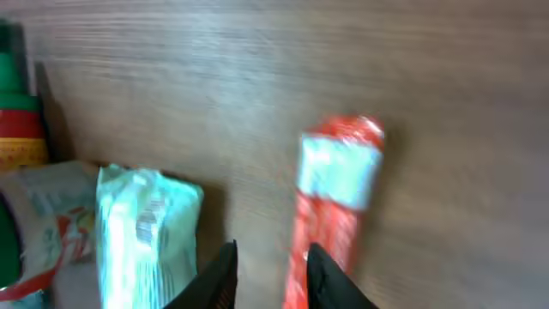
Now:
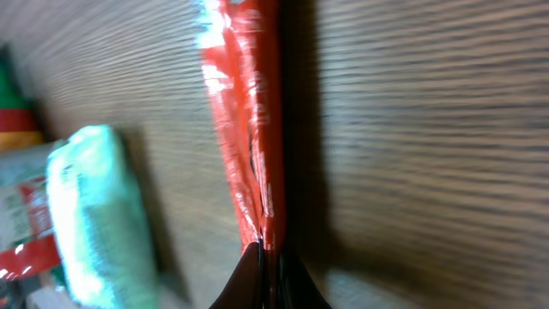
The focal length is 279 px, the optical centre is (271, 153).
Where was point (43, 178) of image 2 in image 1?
[80, 210]
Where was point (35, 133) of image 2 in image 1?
[41, 141]
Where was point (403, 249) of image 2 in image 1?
out of view
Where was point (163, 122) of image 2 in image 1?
[267, 199]
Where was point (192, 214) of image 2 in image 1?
[272, 281]
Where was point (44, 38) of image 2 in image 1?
[104, 57]
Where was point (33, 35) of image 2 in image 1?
[85, 47]
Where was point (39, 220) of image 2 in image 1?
[67, 254]
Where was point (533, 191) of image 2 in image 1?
out of view
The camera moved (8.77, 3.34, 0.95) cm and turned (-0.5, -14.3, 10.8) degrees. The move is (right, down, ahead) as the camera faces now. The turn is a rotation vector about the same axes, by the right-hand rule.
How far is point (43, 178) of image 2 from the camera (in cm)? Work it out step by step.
In image 1: (80, 210)
Lens distortion: small
Corrected for the turn = (80, 210) rotated by (0.5, 14.3, -10.8) degrees = (180, 226)
Disparity in x = 180 - 43 = 137 px
Pixels from centre = 180 - 271 = -91 px
Depth = (focal length × move right - pixels from centre × move ahead) / disparity = (279 × 8.77 - (-91) × 0.95) / 137 = (2446.83 - (-86.45)) / 137 = 2533.28 / 137 = 18.5 cm
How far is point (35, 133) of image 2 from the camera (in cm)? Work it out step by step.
In image 1: (41, 141)
Lens distortion: small
Corrected for the turn = (41, 141) rotated by (0.5, 14.3, -10.8) degrees = (141, 172)
Disparity in x = 141 - 35 = 106 px
Pixels from centre = 141 - 271 = -130 px
Depth = (focal length × move right - pixels from centre × move ahead) / disparity = (279 × 8.77 - (-130) × 0.95) / 106 = (2446.83 - (-123.5)) / 106 = 2570.33 / 106 = 24.2 cm
